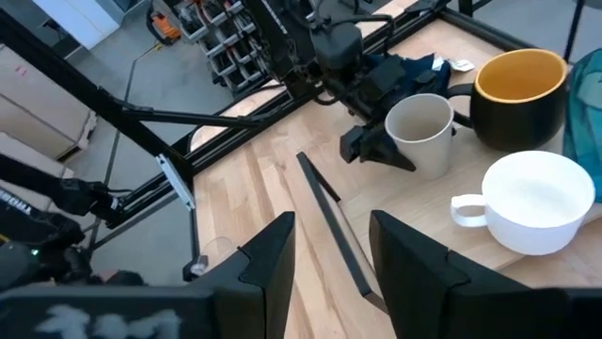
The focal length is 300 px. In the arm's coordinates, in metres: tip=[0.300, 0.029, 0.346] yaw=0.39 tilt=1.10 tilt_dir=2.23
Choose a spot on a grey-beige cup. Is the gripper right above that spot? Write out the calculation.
Grey-beige cup: pixel (419, 132)
Going straight down, the gripper lands: below the image
Error right in the image: about 0.042 m
Error up in the image: about 0.260 m
Image right, in the arm's axes = (cos(yaw), sin(yaw)) = (cos(0.39), sin(0.39)) = (0.925, 0.380)
Image up, in the arm's axes = (-sin(yaw), cos(yaw)) = (-0.380, 0.925)
Move = error right * image right + error up * image up = 0.042 * (0.925, 0.380) + 0.260 * (-0.380, 0.925) = (-0.060, 0.256) m
New position = tip + move = (0.300, 0.029) + (-0.060, 0.256) = (0.240, 0.285) m
Length of the move = sqrt((-0.060)^2 + 0.256^2) = 0.263 m
Lined up (within 0.02 m)? 0.263 >= 0.02, so no
